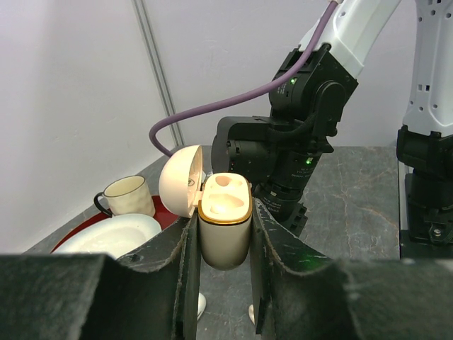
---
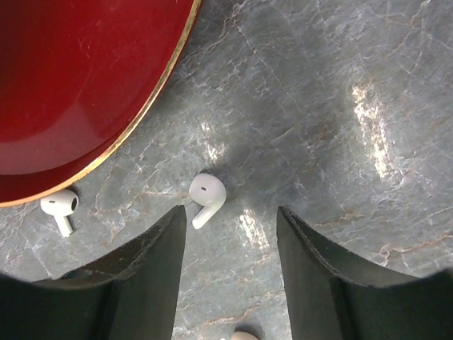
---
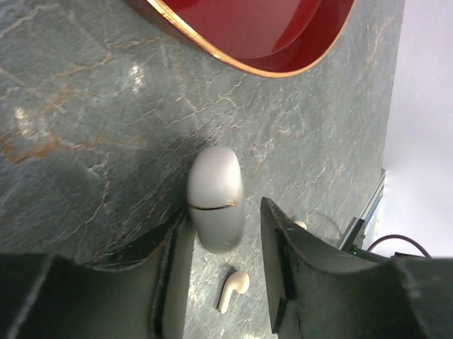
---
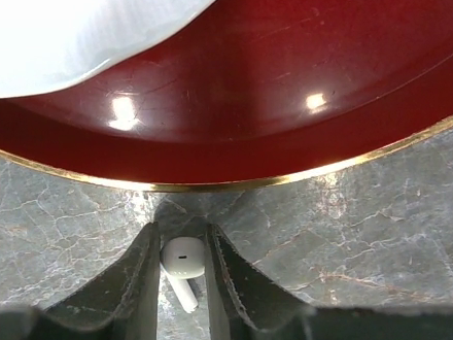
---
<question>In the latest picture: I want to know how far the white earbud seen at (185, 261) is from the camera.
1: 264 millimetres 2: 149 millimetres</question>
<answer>2: 149 millimetres</answer>
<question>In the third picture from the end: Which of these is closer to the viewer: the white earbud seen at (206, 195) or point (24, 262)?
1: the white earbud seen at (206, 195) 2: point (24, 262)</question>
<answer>1: the white earbud seen at (206, 195)</answer>
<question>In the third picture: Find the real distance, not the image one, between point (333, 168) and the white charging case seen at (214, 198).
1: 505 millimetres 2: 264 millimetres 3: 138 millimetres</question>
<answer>2: 264 millimetres</answer>
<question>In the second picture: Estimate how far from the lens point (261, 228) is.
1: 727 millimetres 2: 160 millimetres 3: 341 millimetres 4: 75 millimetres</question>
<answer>2: 160 millimetres</answer>
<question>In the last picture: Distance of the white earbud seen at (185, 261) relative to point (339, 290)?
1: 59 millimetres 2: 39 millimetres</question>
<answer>1: 59 millimetres</answer>
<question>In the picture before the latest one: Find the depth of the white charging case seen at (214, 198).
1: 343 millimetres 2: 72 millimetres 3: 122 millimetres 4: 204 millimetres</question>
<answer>3: 122 millimetres</answer>
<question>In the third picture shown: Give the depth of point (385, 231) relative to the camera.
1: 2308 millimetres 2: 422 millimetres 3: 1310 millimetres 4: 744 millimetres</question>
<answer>4: 744 millimetres</answer>
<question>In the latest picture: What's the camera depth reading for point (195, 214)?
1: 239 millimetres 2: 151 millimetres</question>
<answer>2: 151 millimetres</answer>
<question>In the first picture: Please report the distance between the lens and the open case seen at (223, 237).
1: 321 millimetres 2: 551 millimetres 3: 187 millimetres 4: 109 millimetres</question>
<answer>4: 109 millimetres</answer>
